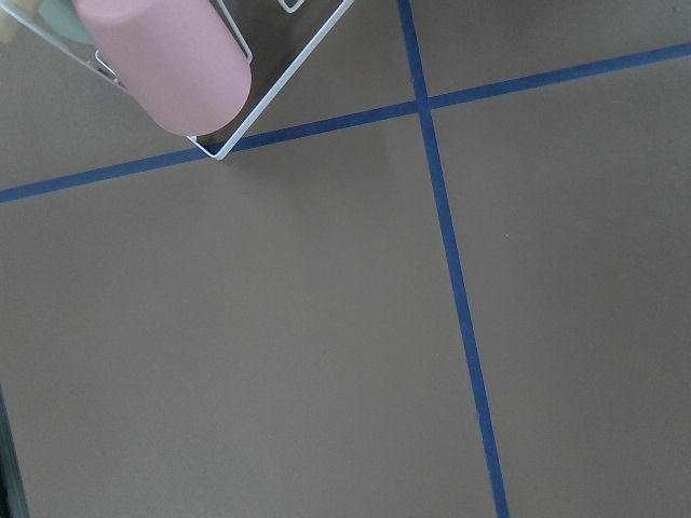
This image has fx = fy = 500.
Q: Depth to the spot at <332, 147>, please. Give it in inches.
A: 15.9 in.
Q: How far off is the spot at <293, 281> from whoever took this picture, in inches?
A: 16.1 in.
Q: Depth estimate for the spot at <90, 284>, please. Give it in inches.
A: 16.5 in.
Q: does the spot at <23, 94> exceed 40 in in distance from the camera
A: No.
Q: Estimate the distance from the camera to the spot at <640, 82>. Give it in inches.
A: 15.3 in.
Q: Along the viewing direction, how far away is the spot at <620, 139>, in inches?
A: 15.4 in.
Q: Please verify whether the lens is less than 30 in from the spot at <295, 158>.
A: Yes.
